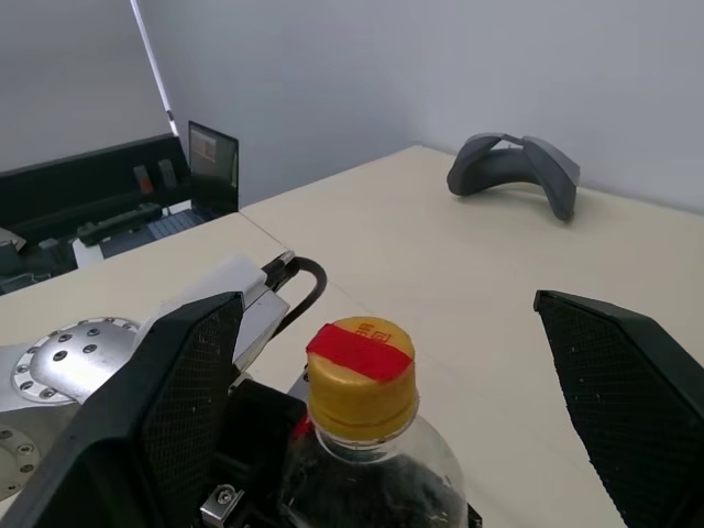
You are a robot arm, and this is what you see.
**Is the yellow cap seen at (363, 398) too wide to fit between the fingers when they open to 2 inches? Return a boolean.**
false

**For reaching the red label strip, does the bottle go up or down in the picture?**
up

